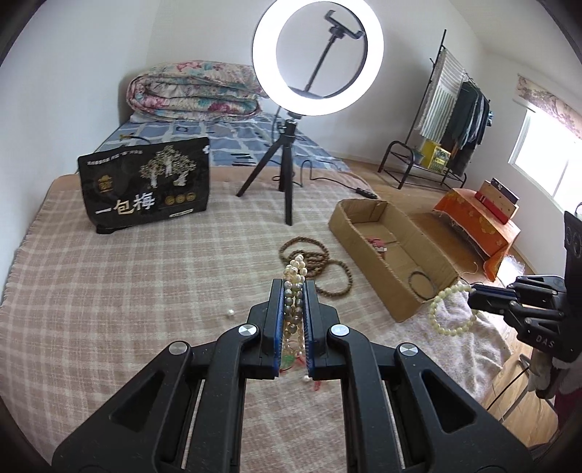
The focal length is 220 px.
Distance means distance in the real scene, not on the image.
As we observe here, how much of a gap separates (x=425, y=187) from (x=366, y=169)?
821 millimetres

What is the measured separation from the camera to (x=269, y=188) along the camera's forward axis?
0.545 meters

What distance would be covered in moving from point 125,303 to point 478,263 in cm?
188.7

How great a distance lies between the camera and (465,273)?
3.527 ft

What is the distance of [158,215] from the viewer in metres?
0.348

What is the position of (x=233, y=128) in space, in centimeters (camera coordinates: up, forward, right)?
(48.4, 97.2, -27.8)

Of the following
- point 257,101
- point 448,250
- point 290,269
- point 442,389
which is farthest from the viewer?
point 448,250

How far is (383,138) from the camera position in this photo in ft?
6.784

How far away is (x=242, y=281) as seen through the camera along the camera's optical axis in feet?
1.016

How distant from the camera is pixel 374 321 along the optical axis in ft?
1.004

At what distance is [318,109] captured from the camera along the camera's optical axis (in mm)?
371

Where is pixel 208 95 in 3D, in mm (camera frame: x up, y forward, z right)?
(657, 901, -406)

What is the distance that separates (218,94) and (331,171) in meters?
0.705

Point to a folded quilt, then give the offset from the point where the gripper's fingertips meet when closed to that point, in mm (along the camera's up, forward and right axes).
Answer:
(192, 91), offset (701, 724, -476)

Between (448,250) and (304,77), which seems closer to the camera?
(448,250)

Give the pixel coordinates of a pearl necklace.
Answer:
[295, 276]

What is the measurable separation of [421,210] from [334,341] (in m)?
1.864

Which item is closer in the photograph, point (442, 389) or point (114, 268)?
point (442, 389)

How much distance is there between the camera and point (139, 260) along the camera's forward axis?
278 millimetres
